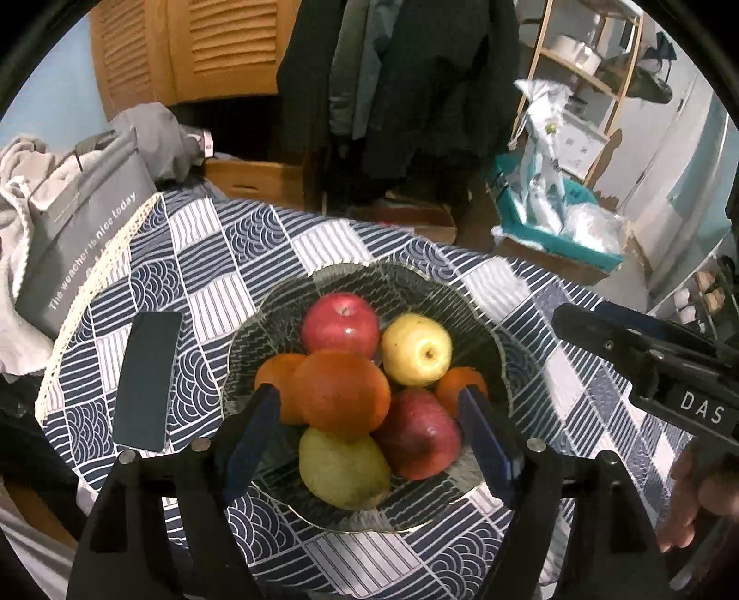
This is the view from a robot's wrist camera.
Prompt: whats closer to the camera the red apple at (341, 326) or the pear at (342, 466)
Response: the pear

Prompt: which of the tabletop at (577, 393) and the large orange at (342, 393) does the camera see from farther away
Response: the tabletop

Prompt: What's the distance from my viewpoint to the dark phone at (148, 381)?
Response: 22.3 cm

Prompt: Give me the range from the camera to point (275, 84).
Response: 45.2 cm

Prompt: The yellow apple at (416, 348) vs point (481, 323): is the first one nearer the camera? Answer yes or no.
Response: yes

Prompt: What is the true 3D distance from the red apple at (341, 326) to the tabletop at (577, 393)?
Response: 30.3 cm

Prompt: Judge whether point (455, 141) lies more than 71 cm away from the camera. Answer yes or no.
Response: no

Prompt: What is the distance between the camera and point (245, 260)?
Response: 31.6 cm

